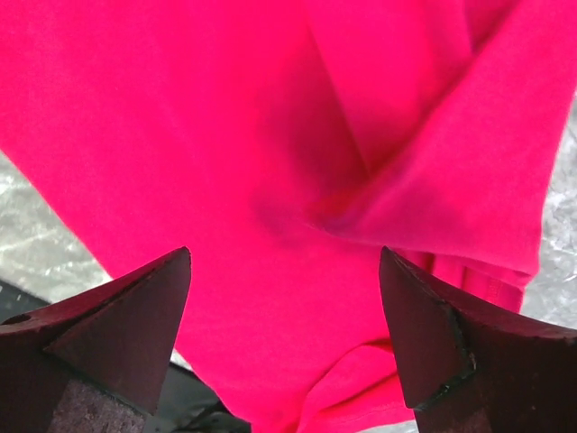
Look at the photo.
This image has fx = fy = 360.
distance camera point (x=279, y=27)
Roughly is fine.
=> ~16 centimetres
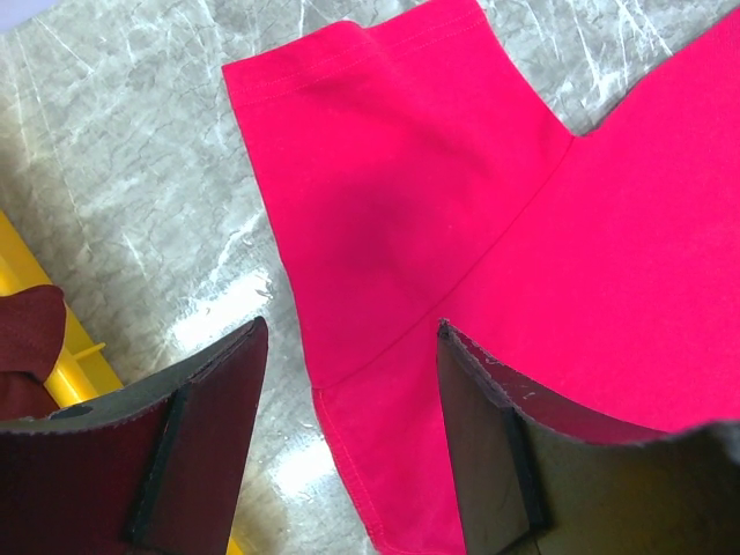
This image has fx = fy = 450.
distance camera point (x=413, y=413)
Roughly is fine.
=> ~28 centimetres
